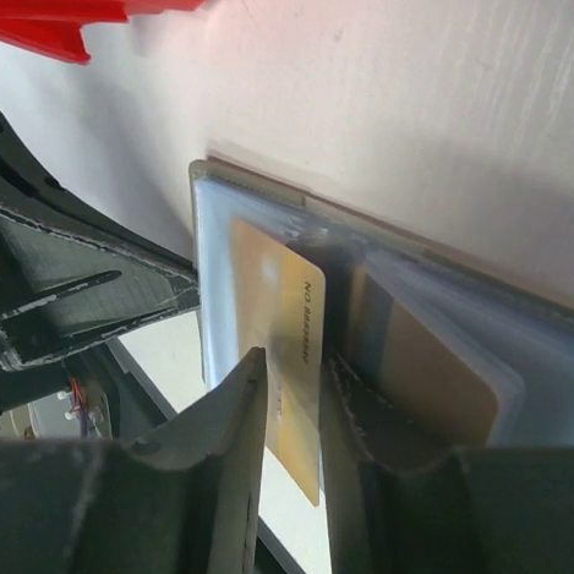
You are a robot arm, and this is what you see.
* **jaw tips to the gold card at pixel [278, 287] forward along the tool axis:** 9 mm
